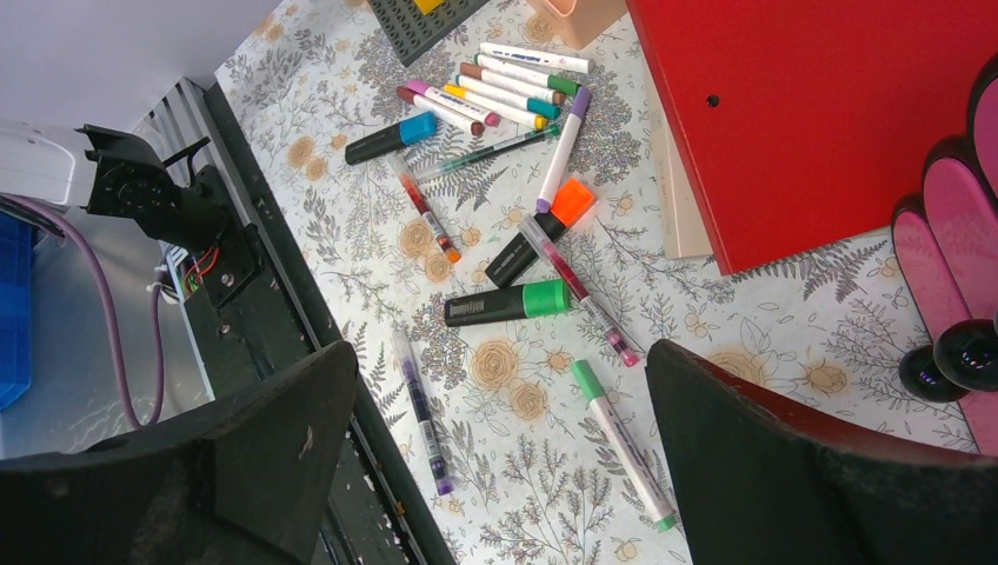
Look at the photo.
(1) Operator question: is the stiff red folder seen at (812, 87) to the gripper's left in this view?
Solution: No
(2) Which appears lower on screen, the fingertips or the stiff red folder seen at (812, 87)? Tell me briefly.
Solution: In the photo, the fingertips appear lower than the stiff red folder seen at (812, 87).
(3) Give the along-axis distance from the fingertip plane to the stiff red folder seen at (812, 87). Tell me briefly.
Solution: Around 216 mm to go.
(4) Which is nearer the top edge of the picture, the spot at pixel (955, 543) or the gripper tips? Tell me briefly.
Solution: The gripper tips are closer to the top edge than the spot at pixel (955, 543).
